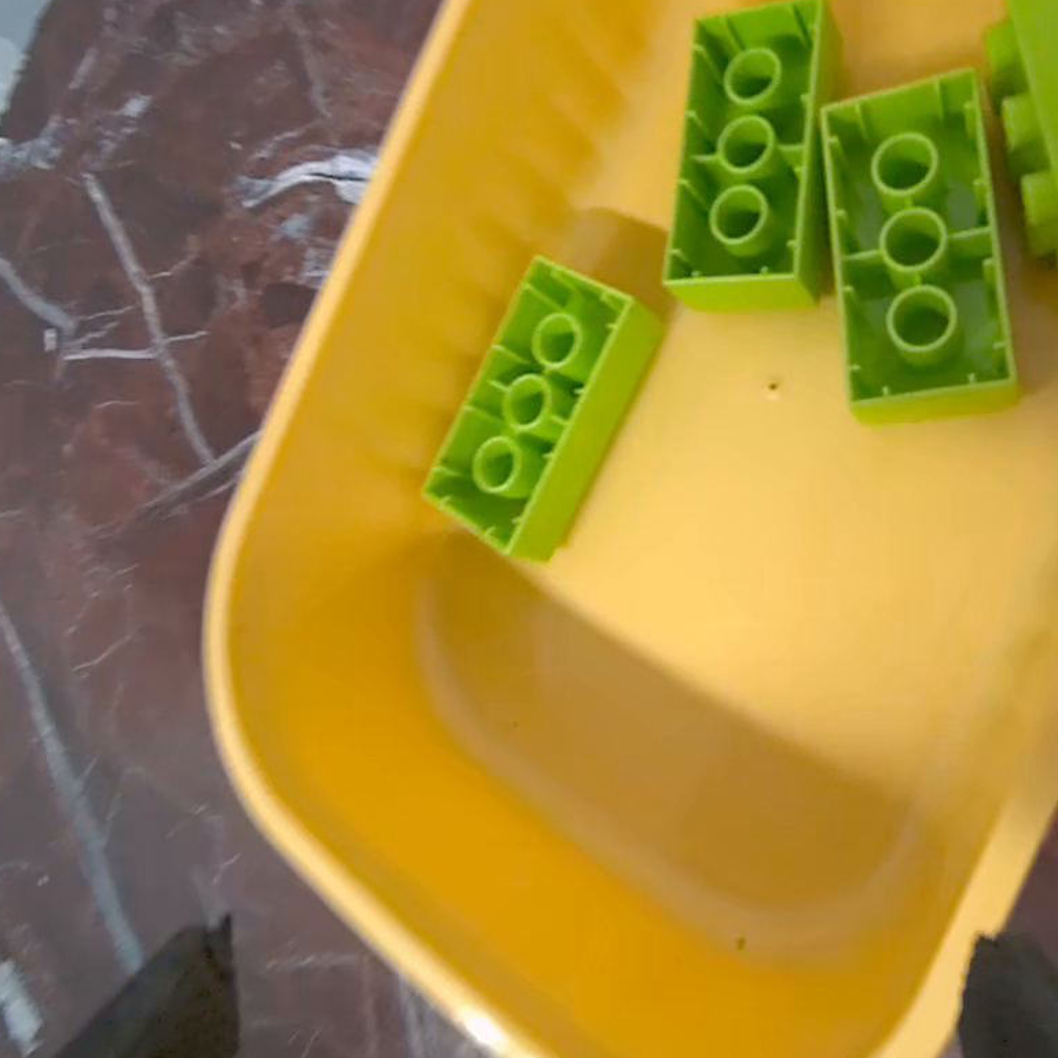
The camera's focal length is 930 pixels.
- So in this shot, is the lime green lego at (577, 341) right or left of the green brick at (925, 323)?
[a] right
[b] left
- b
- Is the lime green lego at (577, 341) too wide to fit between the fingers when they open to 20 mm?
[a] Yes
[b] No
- a
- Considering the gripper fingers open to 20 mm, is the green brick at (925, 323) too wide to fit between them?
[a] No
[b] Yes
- b
